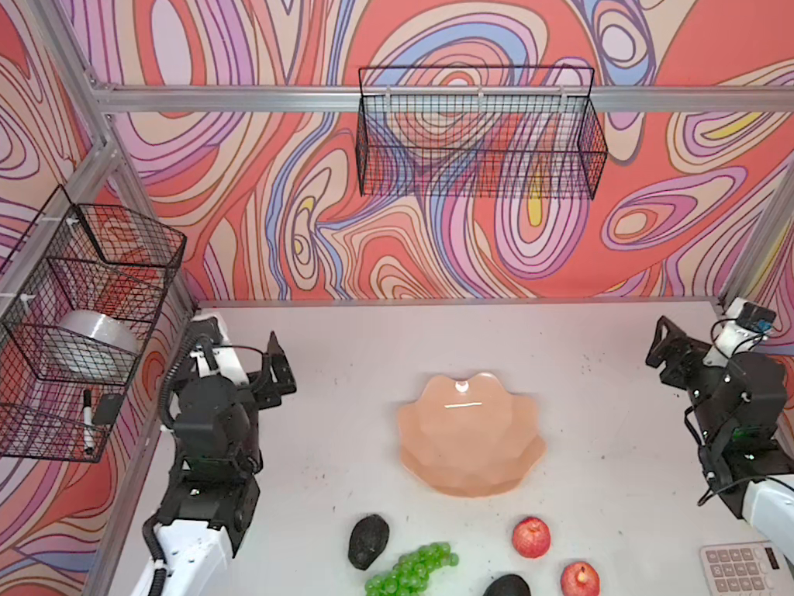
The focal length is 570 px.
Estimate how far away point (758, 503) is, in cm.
58.3
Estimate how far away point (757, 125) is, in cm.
99.2
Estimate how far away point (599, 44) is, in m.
0.894
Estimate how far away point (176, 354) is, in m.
1.196
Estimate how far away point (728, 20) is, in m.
0.863
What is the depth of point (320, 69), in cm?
91.0
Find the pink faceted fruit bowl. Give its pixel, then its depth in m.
(474, 436), 1.005 m
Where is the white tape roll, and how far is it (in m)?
(85, 344), 0.709 m
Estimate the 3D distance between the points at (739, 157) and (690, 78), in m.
0.189
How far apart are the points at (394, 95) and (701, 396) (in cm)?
64.1
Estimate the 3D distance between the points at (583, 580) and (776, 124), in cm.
83.9
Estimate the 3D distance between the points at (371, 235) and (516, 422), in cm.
47.5
